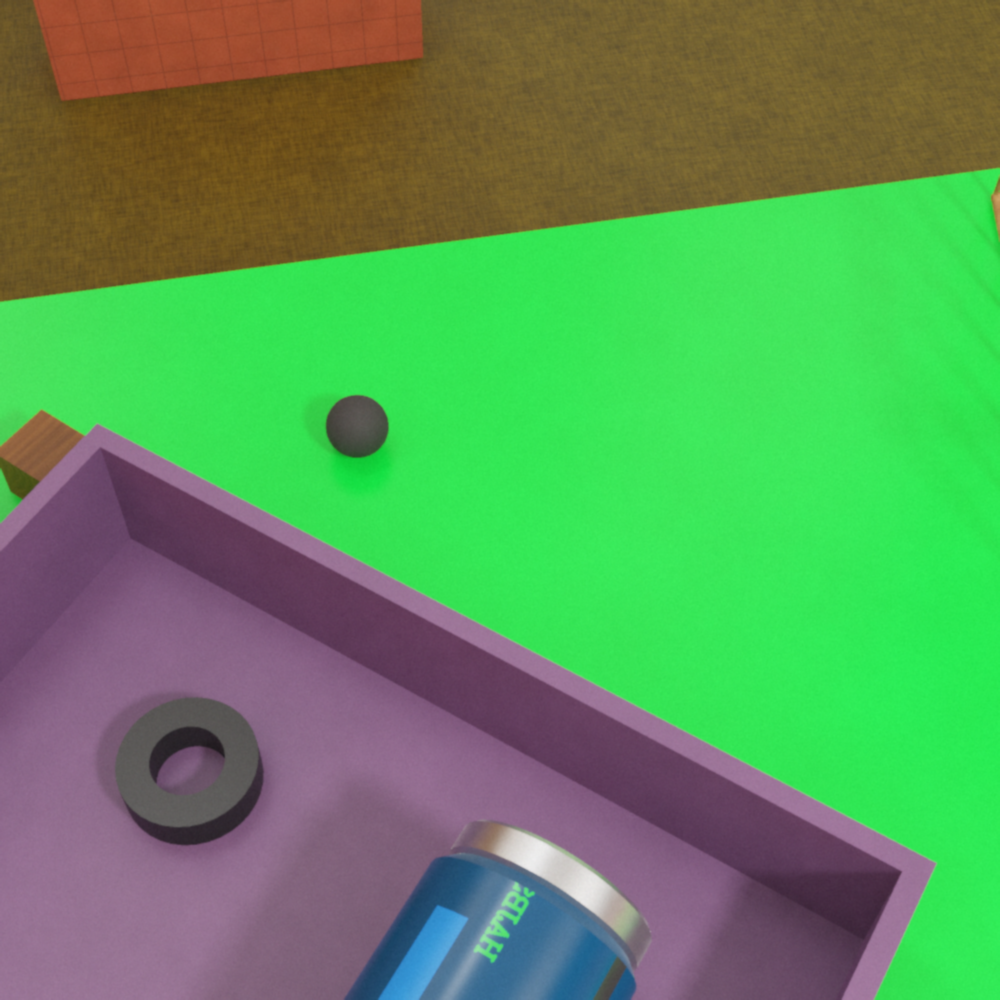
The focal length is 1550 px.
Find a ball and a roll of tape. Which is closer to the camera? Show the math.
Ball: at (357, 426), depth ≈ 75.4 cm
Roll of tape: at (205, 805), depth ≈ 64.5 cm
Depths: 64.5 < 75.4
Closer: roll of tape
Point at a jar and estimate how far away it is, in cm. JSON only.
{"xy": [508, 927], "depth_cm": 52.5}
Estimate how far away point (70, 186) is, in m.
2.104
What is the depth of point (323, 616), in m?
0.689
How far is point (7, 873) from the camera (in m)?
0.647
